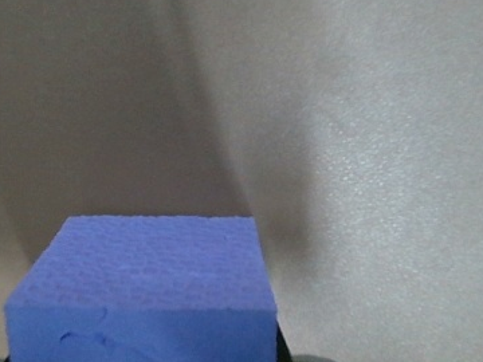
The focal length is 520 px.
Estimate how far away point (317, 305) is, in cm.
16.7
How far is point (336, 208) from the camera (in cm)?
16.1
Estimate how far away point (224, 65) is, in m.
0.155
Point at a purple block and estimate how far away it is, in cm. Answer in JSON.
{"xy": [142, 317], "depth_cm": 10.7}
